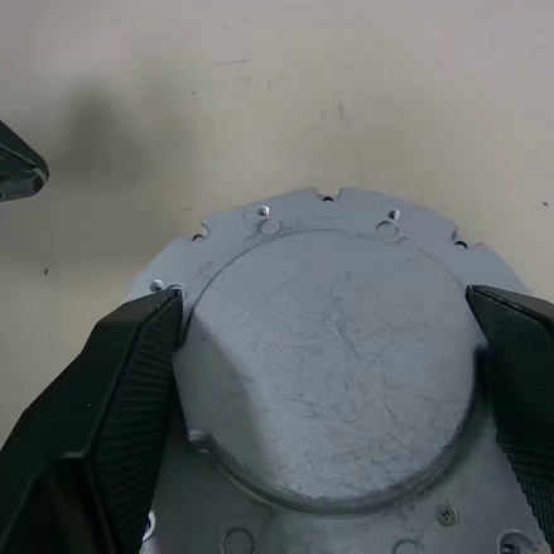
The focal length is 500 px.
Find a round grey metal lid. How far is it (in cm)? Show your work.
Pixel: (324, 364)
Endpoints: (147, 271), (470, 405)
Span in the image = sqrt((470 - 147)^2 + (405 - 271)^2) = 350 px
Physical span: about 6.7 cm
Distance from the camera = focal length * physical span / span in the image = 500 * 6.7 / 350 = 9.6 cm
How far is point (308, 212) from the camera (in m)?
0.11
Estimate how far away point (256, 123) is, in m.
0.18
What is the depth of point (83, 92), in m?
0.19
